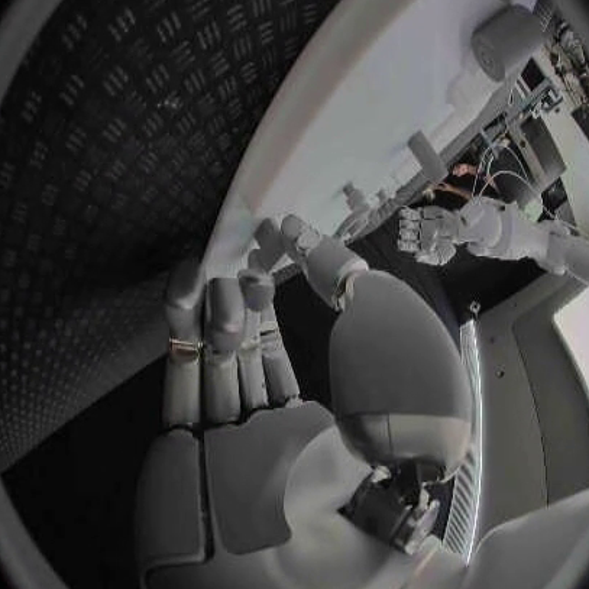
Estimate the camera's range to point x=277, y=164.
7.2 cm
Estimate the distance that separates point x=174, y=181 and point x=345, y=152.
8.2 cm
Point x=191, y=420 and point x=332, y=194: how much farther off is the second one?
4.9 cm
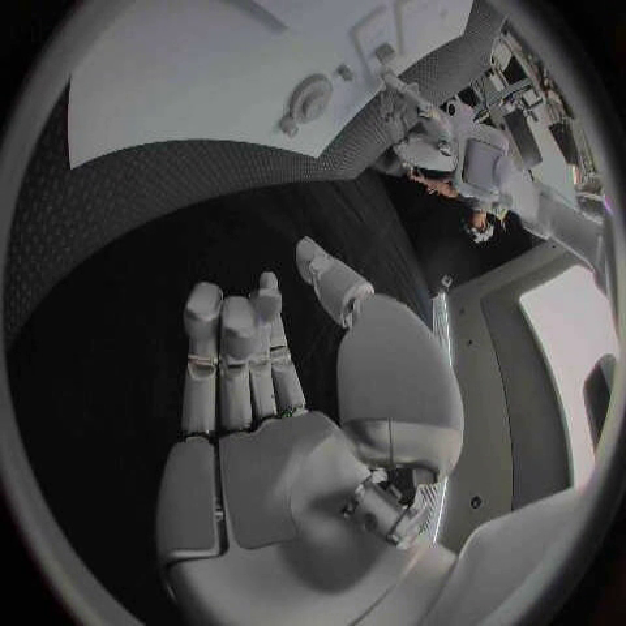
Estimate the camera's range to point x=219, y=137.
14.1 cm
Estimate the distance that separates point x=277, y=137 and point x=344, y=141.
23.2 cm
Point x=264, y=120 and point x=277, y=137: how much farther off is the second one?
4.2 cm
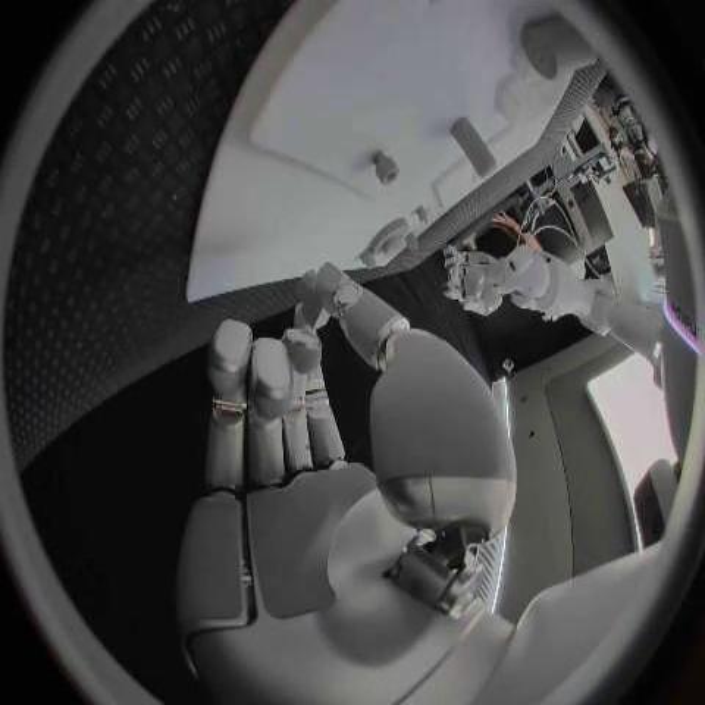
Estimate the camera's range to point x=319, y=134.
6.5 cm
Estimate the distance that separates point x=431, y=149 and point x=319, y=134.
10.0 cm
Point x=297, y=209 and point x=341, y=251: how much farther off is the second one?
11.3 cm
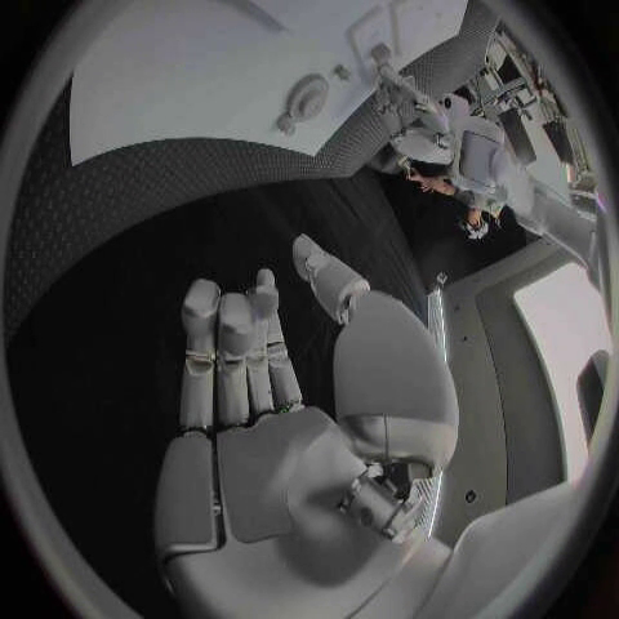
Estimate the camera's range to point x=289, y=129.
18.4 cm
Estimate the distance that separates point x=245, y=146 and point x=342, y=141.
28.7 cm
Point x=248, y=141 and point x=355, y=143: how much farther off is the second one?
22.8 cm
